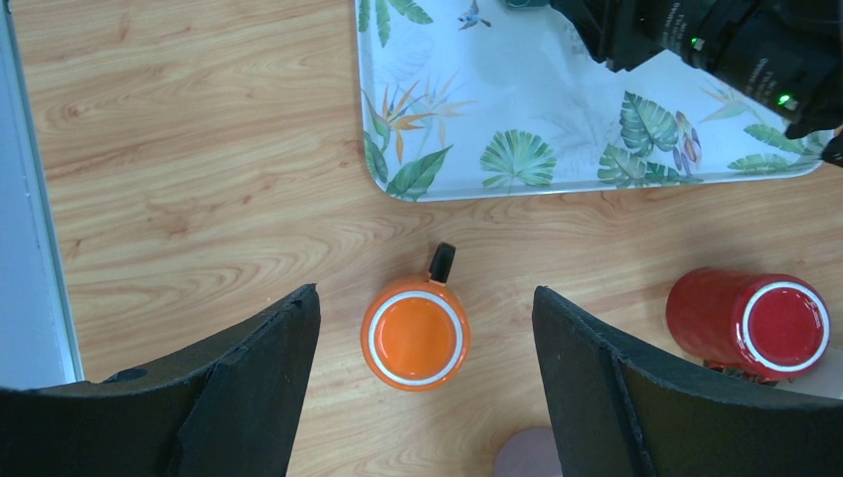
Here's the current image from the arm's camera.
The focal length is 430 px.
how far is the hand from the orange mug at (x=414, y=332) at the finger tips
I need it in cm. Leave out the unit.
17.8
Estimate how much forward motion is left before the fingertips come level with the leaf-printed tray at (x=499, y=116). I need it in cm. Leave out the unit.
27.0
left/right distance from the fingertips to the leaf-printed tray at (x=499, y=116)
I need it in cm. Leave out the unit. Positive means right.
+6.7
